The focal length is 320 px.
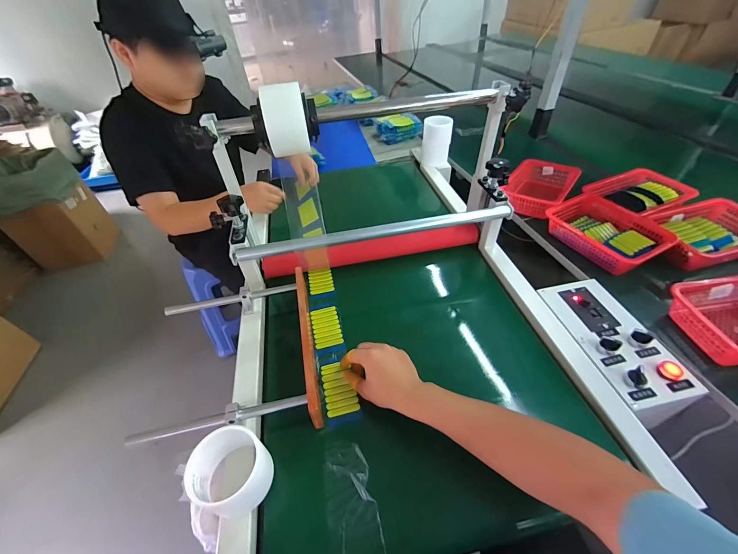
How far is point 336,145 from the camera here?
1.30 m

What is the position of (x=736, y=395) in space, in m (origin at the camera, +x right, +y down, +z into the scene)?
(0.584, 0.188, 0.502)

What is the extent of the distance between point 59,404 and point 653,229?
2.37m

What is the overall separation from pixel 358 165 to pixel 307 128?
678 millimetres

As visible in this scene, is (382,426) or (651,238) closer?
(382,426)

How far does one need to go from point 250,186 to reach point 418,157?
0.60m

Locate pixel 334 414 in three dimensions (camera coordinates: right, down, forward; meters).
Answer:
(-0.054, 0.215, 0.494)

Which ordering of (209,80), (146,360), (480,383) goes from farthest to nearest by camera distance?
(146,360) > (209,80) > (480,383)

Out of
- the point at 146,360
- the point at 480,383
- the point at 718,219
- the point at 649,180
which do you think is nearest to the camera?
the point at 480,383

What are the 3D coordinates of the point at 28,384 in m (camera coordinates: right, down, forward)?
(-1.592, 0.503, 1.479)

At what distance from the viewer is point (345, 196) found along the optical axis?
1.26 metres

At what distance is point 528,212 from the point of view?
0.85m

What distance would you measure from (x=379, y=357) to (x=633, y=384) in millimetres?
398

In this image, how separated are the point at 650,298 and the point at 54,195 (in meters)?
2.81

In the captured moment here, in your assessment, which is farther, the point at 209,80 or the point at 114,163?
the point at 209,80

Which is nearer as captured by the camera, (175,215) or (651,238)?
(651,238)

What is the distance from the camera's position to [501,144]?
3.191 feet

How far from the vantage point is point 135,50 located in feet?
2.45

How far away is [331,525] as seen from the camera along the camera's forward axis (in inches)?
15.59

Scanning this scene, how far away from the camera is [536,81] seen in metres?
1.12

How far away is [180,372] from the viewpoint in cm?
217.4

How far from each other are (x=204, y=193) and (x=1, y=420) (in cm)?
142.1

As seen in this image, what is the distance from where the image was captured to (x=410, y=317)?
71.8 cm
